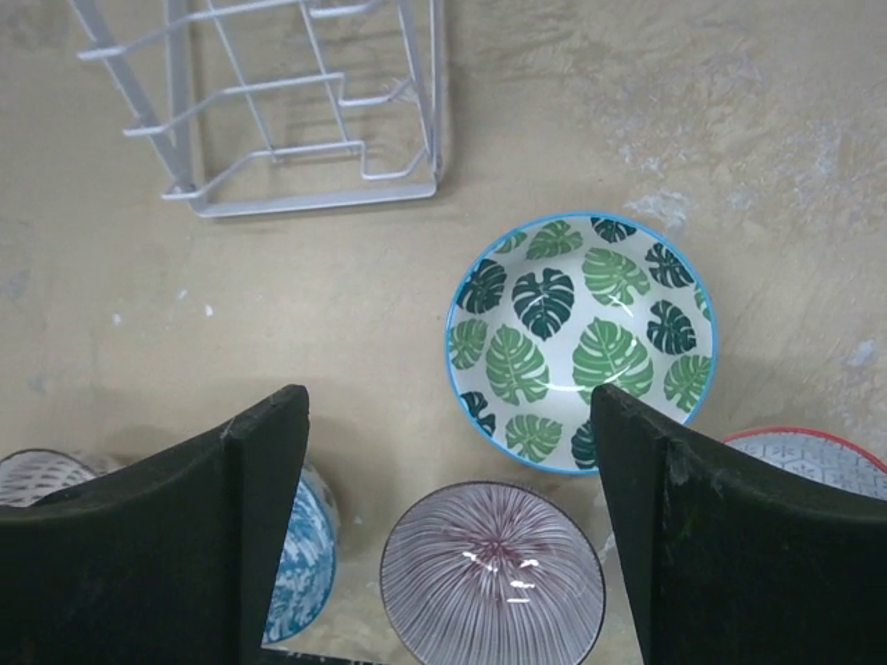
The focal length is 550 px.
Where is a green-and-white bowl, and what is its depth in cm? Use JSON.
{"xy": [580, 301], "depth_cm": 29.2}
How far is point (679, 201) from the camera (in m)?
0.287
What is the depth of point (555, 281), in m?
0.291
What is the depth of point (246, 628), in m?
0.105
